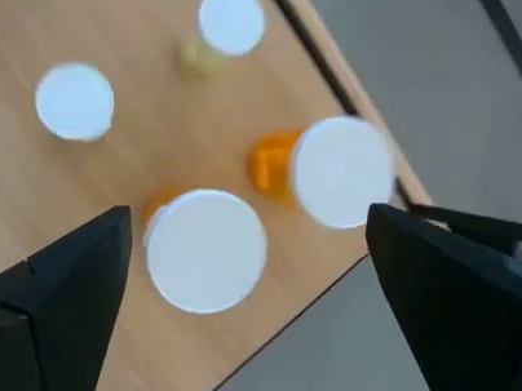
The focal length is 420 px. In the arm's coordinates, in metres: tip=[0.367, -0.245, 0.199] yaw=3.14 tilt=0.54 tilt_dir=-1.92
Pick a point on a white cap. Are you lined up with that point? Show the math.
White cap: pixel (206, 243)
Going straight down, the gripper lands at: (222, 225)
Offset right in the image ~ -0.005 m
Offset up in the image ~ -0.007 m
Image right, in the arm's axes = (cos(yaw), sin(yaw)) = (cos(3.14), sin(3.14)) = (-1.000, 0.002)
Image up, in the arm's axes = (-sin(yaw), cos(yaw)) = (-0.002, -1.000)
Move = offset right * image right + offset up * image up = -0.005 * (-1.000, 0.002) + (-0.007) * (-0.002, -1.000) = (0.005, 0.007) m
Target = tip + move = (0.367, -0.245) + (0.005, 0.007) = (0.372, -0.238) m
Length of the move = sqrt(0.005**2 + 0.007**2) = 0.009 m
Lined up (within 0.02 m)? 0.009 < 0.02, so yes
